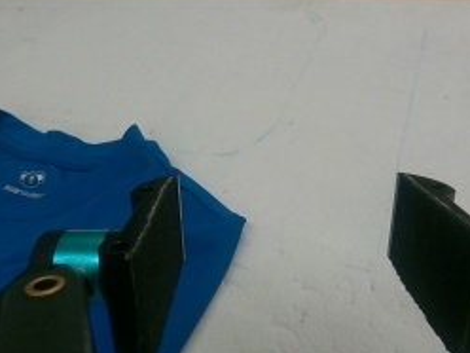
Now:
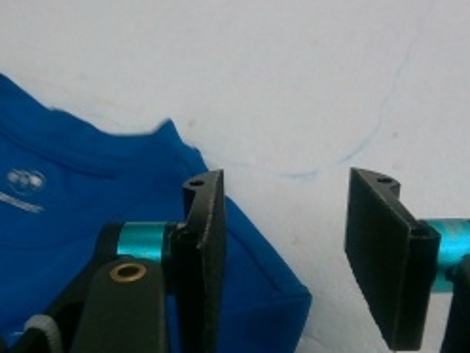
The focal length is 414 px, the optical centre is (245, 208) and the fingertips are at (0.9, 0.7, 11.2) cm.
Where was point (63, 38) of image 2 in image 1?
[52, 88]
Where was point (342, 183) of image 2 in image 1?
[256, 155]
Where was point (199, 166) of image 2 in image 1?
[159, 152]
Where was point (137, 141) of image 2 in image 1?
[112, 145]
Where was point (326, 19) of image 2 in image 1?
[246, 59]
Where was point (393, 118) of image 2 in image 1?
[290, 114]
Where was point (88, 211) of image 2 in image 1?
[80, 189]
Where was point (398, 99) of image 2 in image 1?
[294, 102]
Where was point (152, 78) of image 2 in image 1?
[122, 107]
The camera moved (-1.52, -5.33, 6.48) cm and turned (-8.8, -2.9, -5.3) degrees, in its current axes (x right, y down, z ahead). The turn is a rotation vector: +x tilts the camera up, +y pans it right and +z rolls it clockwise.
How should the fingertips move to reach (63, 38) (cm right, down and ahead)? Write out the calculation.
Same point in image 1: (52, 88)
Lens distortion: small
With the camera's turn undone = (52, 88) rotated by (8.8, 2.9, 5.3) degrees = (81, 1)
Shift in y = 1 - 38 = -37 px
Pixels from centre = 1 - 208 = -207 px
Depth = (focal length · move down - pixels from centre · move ahead) / shift = (414 · (-5.33) - (-207) · 6.48) / (-37) = (-2206.62 - (-1341.36)) / (-37) = -865.26 / (-37) = 23.4 cm
Right of the camera ≈ -10.5 cm
Down from the camera ≈ -9.7 cm
From the fingertips = (right, down, depth) - fingertips = (-10.5, -9.7, 23.4) - (0.9, 0.7, 11.2) = (-11.4, -10.4, 12.2) cm
Between the fingers? no
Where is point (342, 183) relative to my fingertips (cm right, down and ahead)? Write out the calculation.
Same point in image 1: (256, 155)
Lens distortion: small
With the camera's turn undone = (256, 155) rotated by (8.8, 2.9, 5.3) degrees = (286, 91)
Shift in y = 91 - 183 = -92 px
Pixels from centre = 91 - 208 = -117 px
Depth = (focal length · move down - pixels from centre · move ahead) / shift = (414 · (-5.33) - (-117) · 6.48) / (-92) = (-2206.62 - (-758.16)) / (-92) = -1448.46 / (-92) = 15.7 cm
Right of the camera = (x - centre x) · depth / focal length = (342 - 245) · 15.7 / 414 = 3.7 cm
Down from the camera = (y - centre y) · depth / focal length = (183 - 208) · 15.7 / 414 = -0.9 cm
From the fingertips = (right, down, depth) - fingertips = (3.7, -0.9, 15.7) - (0.9, 0.7, 11.2) = (2.8, -1.6, 4.5) cm
Between the fingers? no
